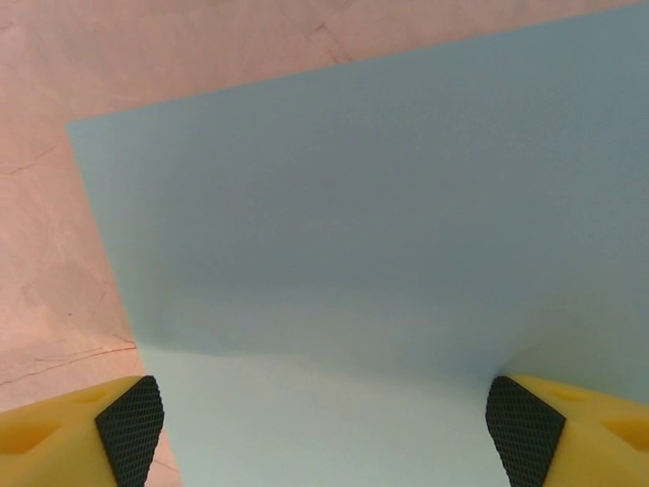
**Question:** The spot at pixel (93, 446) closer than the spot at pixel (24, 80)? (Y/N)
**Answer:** Y

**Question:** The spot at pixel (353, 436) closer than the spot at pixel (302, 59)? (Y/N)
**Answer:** N

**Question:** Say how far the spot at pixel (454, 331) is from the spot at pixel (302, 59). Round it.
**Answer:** 6 cm

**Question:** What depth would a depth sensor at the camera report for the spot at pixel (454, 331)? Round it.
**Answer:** 9 cm

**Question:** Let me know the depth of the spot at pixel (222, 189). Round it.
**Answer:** 9 cm

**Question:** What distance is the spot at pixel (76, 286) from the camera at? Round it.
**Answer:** 10 cm

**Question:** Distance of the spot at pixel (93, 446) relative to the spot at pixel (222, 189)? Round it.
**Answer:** 5 cm

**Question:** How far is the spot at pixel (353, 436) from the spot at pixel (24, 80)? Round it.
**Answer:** 11 cm

